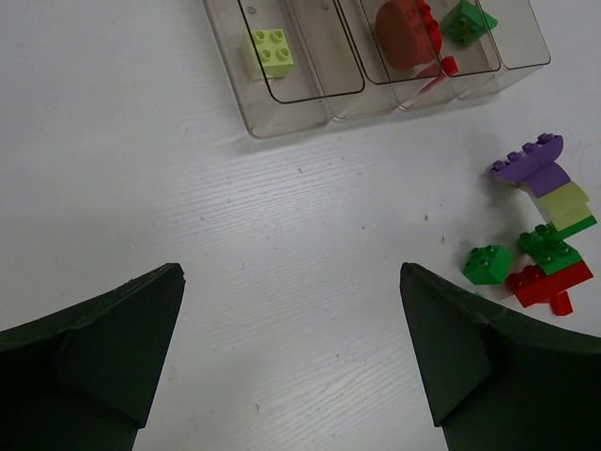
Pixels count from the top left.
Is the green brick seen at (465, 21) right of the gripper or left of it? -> right
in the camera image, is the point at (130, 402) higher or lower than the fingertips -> lower
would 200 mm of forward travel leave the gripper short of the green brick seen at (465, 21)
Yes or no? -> yes
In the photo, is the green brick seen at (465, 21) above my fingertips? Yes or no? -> yes
